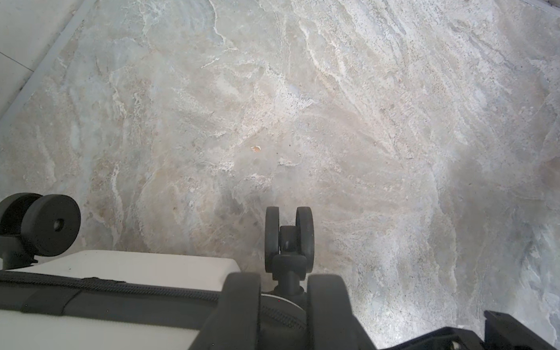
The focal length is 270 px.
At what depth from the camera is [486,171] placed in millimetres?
314

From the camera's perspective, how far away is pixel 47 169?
33.4cm

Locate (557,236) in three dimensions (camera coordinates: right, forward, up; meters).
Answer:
(0.324, 0.303, -0.067)

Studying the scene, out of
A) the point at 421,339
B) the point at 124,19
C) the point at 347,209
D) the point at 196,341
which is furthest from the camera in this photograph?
the point at 124,19

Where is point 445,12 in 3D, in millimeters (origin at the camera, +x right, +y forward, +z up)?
(218, 336, 201)

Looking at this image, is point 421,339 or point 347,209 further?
point 347,209

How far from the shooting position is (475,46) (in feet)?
1.082

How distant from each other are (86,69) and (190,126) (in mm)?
157

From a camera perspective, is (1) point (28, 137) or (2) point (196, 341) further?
(1) point (28, 137)

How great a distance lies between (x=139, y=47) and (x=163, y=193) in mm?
182

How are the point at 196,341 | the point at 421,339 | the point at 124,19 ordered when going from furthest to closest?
the point at 124,19
the point at 421,339
the point at 196,341

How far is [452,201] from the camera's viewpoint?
31.1 centimetres

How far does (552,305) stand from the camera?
293 millimetres

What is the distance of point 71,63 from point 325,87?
33.0cm

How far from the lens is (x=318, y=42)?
0.337 metres

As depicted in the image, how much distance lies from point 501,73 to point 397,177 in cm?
18.7

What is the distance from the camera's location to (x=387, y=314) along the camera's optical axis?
29.9cm

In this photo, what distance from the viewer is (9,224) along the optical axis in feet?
0.682

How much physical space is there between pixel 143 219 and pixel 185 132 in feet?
0.356

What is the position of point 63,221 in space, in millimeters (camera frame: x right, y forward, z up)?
(-181, 230, -36)

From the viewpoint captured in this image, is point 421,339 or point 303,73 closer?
point 421,339

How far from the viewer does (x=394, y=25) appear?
0.336 metres
